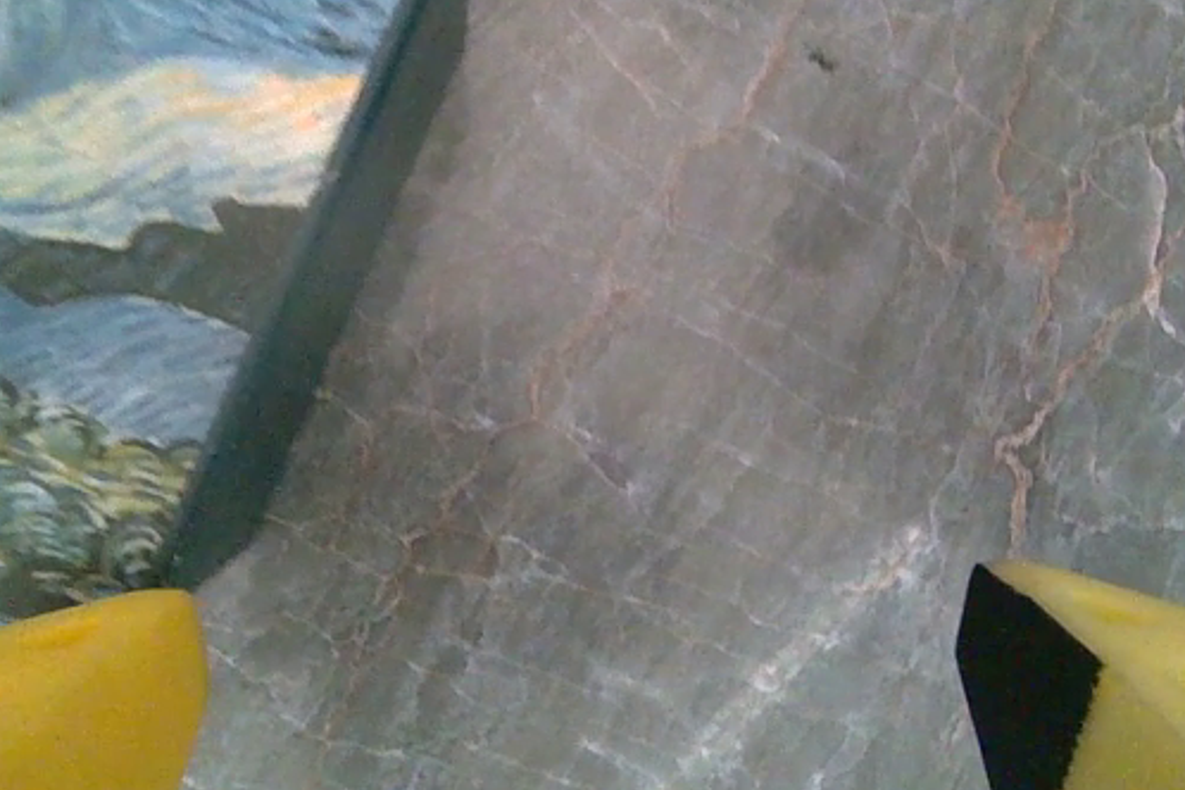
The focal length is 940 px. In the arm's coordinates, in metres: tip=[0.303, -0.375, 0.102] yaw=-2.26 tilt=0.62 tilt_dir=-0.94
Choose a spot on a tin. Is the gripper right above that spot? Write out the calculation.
Tin: pixel (79, 98)
Going straight down, the gripper lands at: (503, 516)
Error right in the picture ≈ -0.054 m
Error up in the picture ≈ 0.056 m
Picture right, in the arm's axes = (cos(yaw), sin(yaw)) = (cos(-2.26), sin(-2.26)) = (-0.636, -0.772)
Picture up, in the arm's axes = (-sin(yaw), cos(yaw)) = (0.772, -0.636)
Move = error right × picture right + error up × picture up = -0.054 × (-0.636, -0.772) + 0.056 × (0.772, -0.636) = (0.078, 0.006) m
New position = tip + move = (0.303, -0.375) + (0.078, 0.006) = (0.381, -0.369) m
Length of the move = √(0.078² + 0.006²) = 0.078 m
Lined up (within 0.02 m)? 0.078 ≥ 0.02, so no
